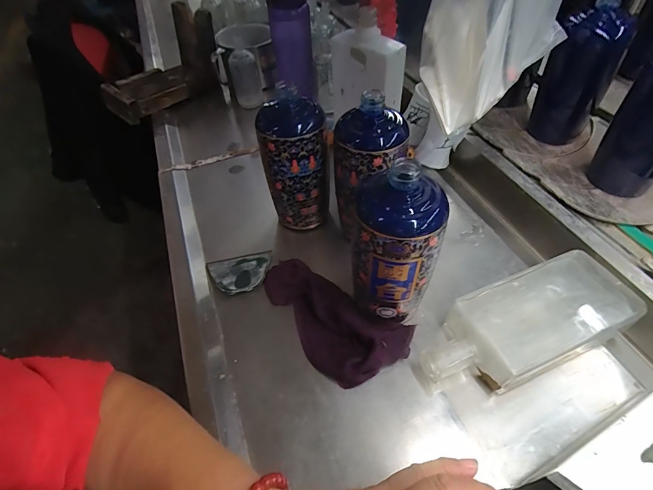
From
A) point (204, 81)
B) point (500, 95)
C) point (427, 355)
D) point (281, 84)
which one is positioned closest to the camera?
point (427, 355)

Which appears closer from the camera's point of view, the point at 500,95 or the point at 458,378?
the point at 458,378

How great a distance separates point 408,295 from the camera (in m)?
0.34

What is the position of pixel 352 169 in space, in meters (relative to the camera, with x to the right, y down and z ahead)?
(0.028, -0.082, 0.387)

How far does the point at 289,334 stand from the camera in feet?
1.32

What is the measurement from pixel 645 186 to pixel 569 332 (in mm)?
273

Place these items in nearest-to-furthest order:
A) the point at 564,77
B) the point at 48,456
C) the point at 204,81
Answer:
the point at 48,456 → the point at 564,77 → the point at 204,81

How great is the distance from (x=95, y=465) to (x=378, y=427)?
0.750 ft

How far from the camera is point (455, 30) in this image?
1.093 ft

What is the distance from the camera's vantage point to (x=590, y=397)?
0.34 metres

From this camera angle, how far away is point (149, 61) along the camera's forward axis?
1078 millimetres

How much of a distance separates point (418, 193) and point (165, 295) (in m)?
1.08

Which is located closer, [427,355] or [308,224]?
[427,355]

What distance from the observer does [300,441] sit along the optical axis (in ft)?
1.08

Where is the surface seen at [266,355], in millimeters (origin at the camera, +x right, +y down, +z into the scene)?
(-65, 120, 388)

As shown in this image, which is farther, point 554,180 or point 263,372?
point 554,180

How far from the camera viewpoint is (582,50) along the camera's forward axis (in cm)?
46.3

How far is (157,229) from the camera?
130.1 cm

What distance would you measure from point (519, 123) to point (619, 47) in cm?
13.8

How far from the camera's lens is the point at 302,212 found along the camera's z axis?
0.47 metres

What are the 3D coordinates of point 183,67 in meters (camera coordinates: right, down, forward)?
(-0.319, -0.397, 0.798)

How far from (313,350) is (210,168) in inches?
15.23

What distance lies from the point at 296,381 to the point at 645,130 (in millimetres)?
497
